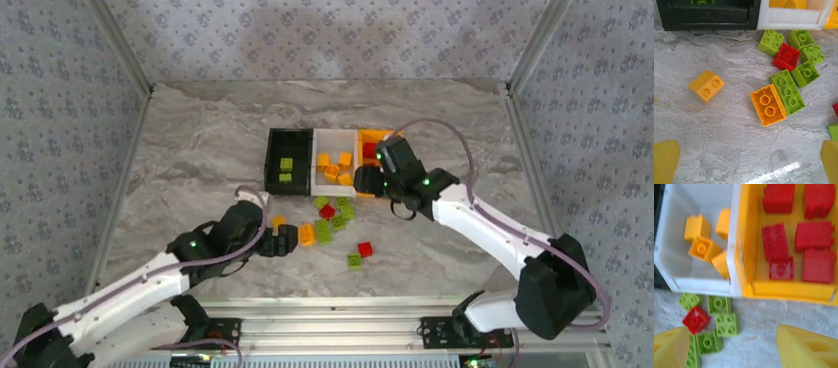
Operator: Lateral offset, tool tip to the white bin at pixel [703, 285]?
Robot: 40 mm to the left or so.
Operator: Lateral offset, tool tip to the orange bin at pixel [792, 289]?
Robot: 71 mm to the right or so.
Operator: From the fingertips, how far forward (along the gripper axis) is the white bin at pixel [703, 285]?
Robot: About 122 mm along the axis.
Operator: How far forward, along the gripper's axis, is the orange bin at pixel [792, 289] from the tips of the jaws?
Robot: I'd say 83 mm.
